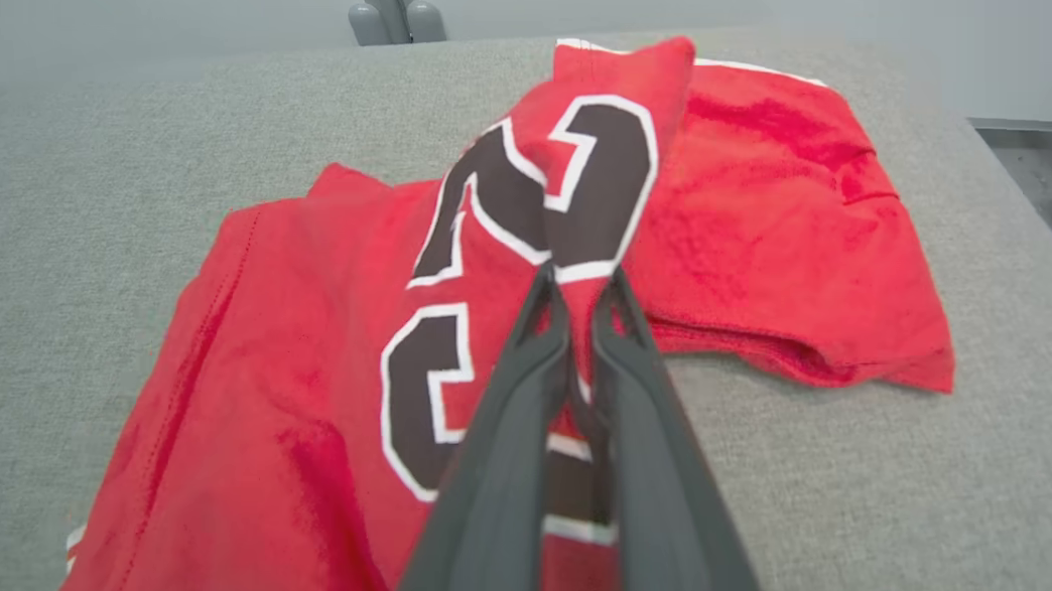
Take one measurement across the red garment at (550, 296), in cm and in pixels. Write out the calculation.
Actual size ≈ 32.7 cm
Endpoints: (108, 468), (879, 170)
Apparent size = √((879 − 108)² + (468 − 170)²) = 827 px
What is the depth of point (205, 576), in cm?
12.8
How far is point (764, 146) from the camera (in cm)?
21.8
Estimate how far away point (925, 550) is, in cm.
16.5
